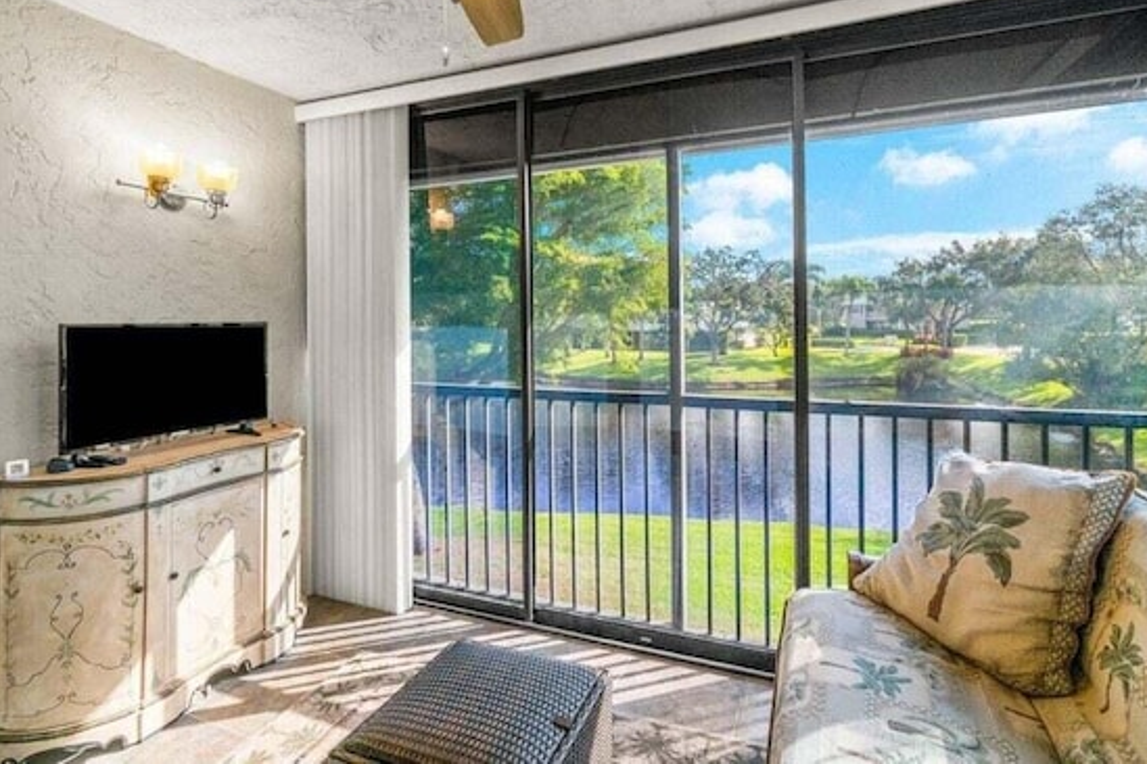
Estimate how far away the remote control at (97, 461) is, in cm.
206.1
